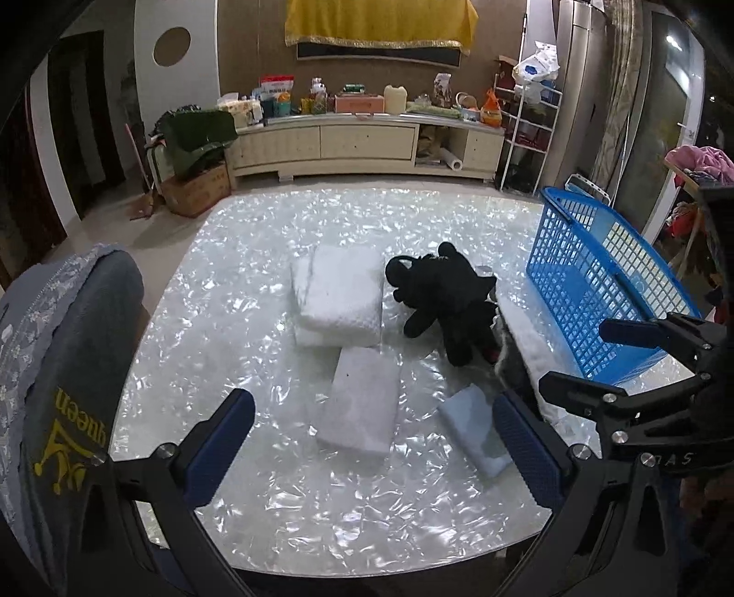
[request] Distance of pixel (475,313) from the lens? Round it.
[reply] ~25 centimetres
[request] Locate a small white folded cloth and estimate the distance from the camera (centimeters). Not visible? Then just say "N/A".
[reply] (363,400), 22 centimetres
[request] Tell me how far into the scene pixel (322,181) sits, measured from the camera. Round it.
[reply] ~152 centimetres
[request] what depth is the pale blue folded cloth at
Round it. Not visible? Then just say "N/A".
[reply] ~22 centimetres
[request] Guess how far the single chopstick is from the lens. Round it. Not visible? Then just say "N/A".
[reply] N/A
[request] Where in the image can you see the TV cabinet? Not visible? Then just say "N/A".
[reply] (367,147)
